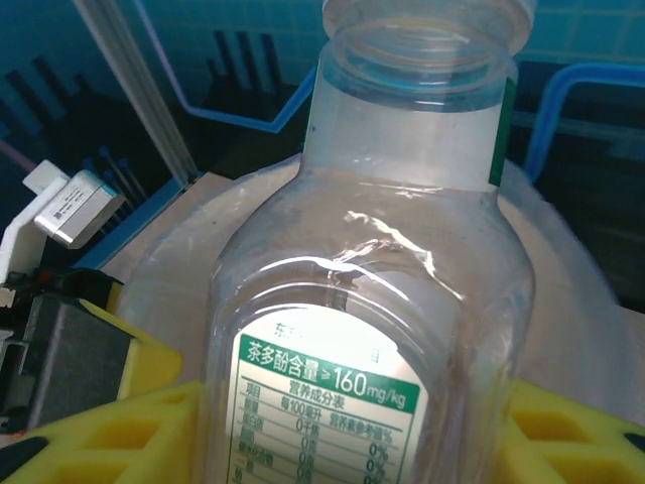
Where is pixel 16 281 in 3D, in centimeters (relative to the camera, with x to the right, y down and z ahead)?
(-16.9, 2.0, 21.4)

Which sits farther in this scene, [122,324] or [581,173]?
[581,173]

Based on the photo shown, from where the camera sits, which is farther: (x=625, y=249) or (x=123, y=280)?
(x=123, y=280)

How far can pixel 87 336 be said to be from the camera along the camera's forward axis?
0.18 m

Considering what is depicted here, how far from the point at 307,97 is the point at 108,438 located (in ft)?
1.76

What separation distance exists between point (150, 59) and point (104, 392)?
659 millimetres

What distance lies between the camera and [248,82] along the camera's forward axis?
1.936 ft

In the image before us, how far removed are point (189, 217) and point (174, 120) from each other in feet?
1.88

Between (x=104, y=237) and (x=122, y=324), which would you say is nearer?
(x=122, y=324)

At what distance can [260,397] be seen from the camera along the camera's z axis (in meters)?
0.07

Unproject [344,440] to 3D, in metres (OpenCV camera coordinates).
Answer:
(0.003, 0.031, 0.063)

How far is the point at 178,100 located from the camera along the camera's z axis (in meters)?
0.71

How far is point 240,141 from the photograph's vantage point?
705 millimetres

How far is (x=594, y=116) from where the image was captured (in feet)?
1.23

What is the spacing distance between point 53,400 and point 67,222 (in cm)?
9.8

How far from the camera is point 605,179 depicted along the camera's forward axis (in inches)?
16.13

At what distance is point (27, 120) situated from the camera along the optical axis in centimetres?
59.8

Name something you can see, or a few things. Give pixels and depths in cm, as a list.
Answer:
- bin (161,272): 26.6 cm
